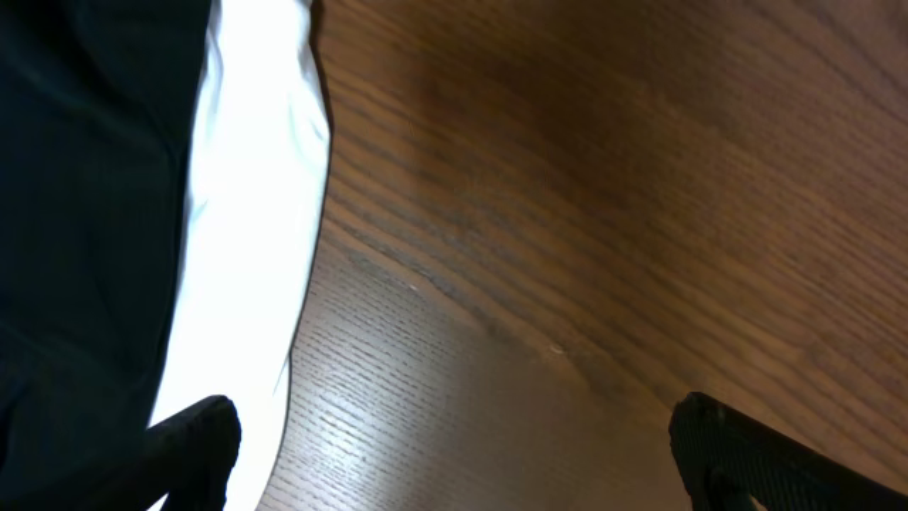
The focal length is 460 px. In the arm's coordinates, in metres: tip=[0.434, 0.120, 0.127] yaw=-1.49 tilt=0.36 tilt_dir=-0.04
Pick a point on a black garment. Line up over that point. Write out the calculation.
Black garment: pixel (100, 56)
Where the gripper would land: (443, 297)
Gap right in the image ≈ -0.146 m
Gap up in the image ≈ 0.107 m
Image right, in the arm's axes = (cos(yaw), sin(yaw)) = (cos(-1.49), sin(-1.49)) = (0.081, -0.997)
Image up, in the arm's axes = (-sin(yaw), cos(yaw)) = (0.997, 0.081)
Move = gap right × image right + gap up × image up = -0.146 × (0.081, -0.997) + 0.107 × (0.997, 0.081) = (0.095, 0.154) m
Target = tip + move = (0.434, 0.120) + (0.095, 0.154) = (0.529, 0.274) m
Distance to move = √(0.095² + 0.154²) = 0.181 m
Lined up already (within 0.02 m)? 0.181 ≥ 0.02, so no
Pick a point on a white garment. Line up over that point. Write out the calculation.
White garment: pixel (260, 135)
Where the gripper would land: (443, 297)
Gap right in the image ≈ -0.084 m
Gap up in the image ≈ 0.076 m
Image right, in the arm's axes = (cos(yaw), sin(yaw)) = (cos(-1.49), sin(-1.49)) = (0.081, -0.997)
Image up, in the arm's axes = (-sin(yaw), cos(yaw)) = (0.997, 0.081)
Move = gap right × image right + gap up × image up = -0.084 × (0.081, -0.997) + 0.076 × (0.997, 0.081) = (0.069, 0.090) m
Target = tip + move = (0.434, 0.120) + (0.069, 0.090) = (0.503, 0.210) m
Distance to move = √(0.069² + 0.090²) = 0.113 m
Lined up already (within 0.02 m)? 0.113 ≥ 0.02, so no
